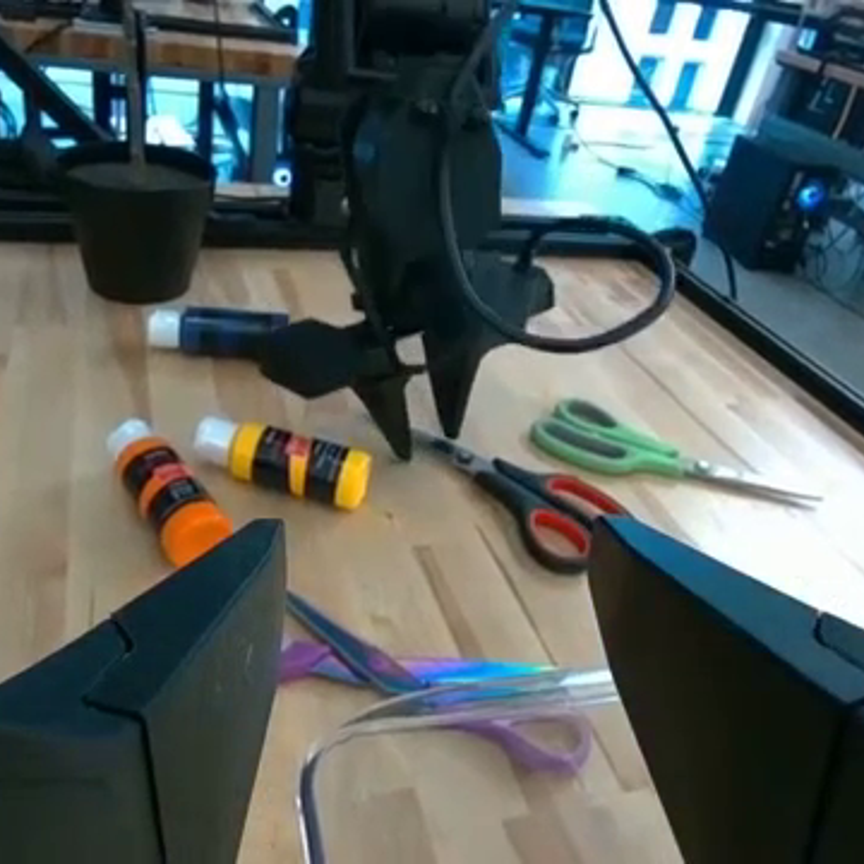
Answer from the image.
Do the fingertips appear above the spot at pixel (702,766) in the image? yes
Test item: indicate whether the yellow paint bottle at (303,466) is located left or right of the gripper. left
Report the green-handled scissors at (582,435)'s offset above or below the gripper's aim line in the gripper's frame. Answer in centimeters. 13.8cm down
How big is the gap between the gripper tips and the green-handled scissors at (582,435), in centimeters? 44.5cm
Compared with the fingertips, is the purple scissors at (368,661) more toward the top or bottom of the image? bottom
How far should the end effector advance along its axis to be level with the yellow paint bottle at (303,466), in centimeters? 30.3cm
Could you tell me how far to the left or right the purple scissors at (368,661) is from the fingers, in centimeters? 1.9cm to the left
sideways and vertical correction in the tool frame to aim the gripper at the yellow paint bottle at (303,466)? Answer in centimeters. 5.6cm to the left, 11.7cm down
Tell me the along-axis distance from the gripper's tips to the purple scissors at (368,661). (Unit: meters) 0.202m
